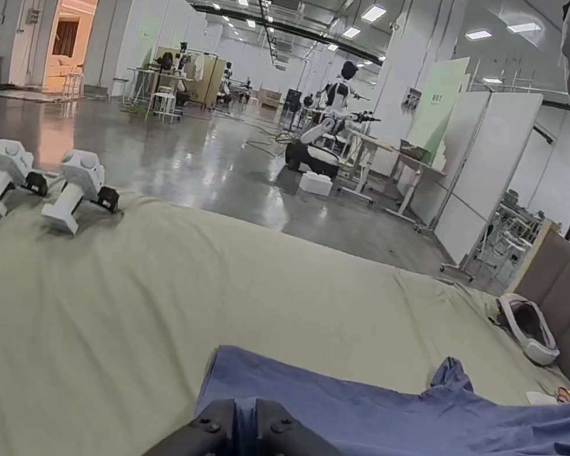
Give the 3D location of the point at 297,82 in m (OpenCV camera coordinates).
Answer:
(0.319, -3.173, 6.785)

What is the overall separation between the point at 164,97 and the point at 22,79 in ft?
12.013

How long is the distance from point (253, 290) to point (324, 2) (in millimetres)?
7986

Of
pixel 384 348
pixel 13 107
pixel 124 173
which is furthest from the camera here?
pixel 13 107

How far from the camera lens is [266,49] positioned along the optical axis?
6.654 metres

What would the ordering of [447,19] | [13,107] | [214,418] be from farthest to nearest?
1. [447,19]
2. [13,107]
3. [214,418]

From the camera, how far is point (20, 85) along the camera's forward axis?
195.52 inches

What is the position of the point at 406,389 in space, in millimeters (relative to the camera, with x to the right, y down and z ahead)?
(238, 295, 544)

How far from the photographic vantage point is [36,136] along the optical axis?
9.357 feet

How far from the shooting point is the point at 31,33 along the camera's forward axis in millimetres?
4706

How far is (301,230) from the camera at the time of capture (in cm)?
250.1

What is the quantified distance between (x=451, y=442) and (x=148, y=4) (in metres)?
7.848

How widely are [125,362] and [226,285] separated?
0.292 meters

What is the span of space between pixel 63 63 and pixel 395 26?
22.260 ft

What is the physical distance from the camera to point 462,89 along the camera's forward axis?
367.8cm

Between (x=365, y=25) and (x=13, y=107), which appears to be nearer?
(x=13, y=107)

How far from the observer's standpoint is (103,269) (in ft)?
1.849

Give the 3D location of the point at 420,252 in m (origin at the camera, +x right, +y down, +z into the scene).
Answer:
(1.319, 0.211, 3.022)

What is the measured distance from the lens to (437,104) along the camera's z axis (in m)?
3.749

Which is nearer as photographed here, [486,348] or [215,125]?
[486,348]

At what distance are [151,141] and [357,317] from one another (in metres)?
3.702

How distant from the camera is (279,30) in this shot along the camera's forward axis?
6.490 metres

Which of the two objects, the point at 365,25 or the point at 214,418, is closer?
the point at 214,418
